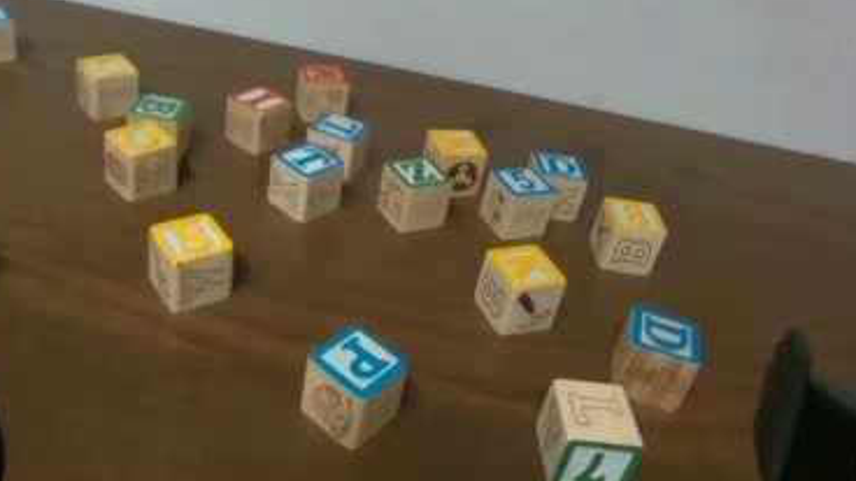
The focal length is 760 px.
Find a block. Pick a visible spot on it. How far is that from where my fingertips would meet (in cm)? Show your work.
Where the fingertips would meet: at (373, 450), depth ≈ 9.5 cm
Block: at (359, 365), depth ≈ 29.7 cm
Ahead = object depth − fingertip depth = 29.7 − 9.5 = 20.2 cm
Right of the fingertips ≈ -0.6 cm
Down from the fingertips ≈ 4.1 cm
Straight-line distance = √(ahead² + right² + down²) = √(20.2² + (-0.6)² + 4.1²) = 20.6 cm
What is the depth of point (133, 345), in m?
0.328
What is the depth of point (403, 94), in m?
0.592
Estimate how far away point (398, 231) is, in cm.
43.2
